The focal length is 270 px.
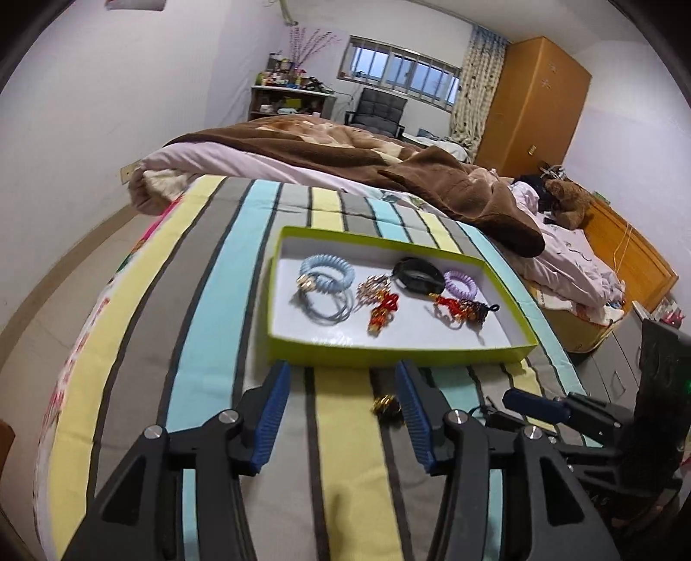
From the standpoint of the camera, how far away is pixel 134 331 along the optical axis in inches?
6.67

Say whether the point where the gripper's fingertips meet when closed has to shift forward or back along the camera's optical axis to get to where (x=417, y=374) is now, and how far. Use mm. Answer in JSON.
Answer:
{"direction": "back", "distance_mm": 28}

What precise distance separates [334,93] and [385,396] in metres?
2.84

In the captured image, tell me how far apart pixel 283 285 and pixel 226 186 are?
25.2 centimetres

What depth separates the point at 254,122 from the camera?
85.2 centimetres

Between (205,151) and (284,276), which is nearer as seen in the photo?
(284,276)

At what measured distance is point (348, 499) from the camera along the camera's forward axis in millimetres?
130

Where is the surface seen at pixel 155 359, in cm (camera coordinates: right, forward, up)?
(-14.0, 16.0, -4.7)

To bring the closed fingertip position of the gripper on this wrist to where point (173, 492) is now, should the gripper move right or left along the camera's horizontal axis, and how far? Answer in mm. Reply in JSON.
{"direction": "left", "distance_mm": 49}

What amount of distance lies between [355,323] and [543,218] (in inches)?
63.56

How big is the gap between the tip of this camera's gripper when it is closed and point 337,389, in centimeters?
6.7

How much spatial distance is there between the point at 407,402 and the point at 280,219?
30.9cm

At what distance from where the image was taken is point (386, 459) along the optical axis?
0.510 ft

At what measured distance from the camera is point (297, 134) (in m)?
0.90

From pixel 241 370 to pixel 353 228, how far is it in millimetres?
260

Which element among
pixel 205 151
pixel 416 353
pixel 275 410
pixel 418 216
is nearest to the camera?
pixel 275 410

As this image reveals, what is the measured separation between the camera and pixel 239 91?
5.289 ft

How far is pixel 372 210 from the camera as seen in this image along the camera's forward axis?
42.5 centimetres

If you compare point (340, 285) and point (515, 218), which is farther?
point (515, 218)

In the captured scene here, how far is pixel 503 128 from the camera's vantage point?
158.0cm

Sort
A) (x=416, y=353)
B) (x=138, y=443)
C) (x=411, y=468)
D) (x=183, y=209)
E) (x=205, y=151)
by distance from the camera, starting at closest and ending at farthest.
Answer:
(x=138, y=443) < (x=411, y=468) < (x=416, y=353) < (x=183, y=209) < (x=205, y=151)

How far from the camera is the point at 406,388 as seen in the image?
3.88 inches

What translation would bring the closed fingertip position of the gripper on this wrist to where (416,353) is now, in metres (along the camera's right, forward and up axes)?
(0.057, 0.063, -0.008)

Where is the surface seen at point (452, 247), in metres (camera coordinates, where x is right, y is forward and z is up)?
(0.189, 0.418, 0.085)

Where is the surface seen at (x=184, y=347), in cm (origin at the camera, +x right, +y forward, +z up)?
(-12.0, 17.6, -3.9)

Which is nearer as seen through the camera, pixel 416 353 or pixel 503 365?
pixel 416 353

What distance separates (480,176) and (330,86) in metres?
2.09
